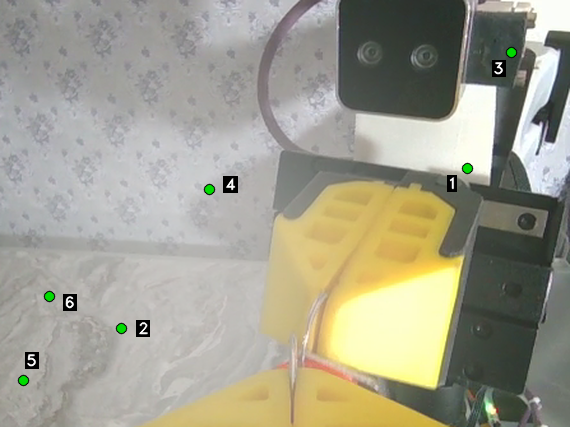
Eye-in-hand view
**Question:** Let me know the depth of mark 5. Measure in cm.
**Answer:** 51.4 cm

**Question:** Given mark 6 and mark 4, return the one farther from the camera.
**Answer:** Mark 4

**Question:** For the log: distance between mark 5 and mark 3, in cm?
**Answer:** 54.3 cm

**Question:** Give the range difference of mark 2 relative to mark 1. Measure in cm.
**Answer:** 35.8 cm

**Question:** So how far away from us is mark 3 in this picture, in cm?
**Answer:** 15.8 cm

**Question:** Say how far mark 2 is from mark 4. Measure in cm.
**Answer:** 25.2 cm

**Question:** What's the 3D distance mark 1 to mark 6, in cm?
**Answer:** 57.7 cm

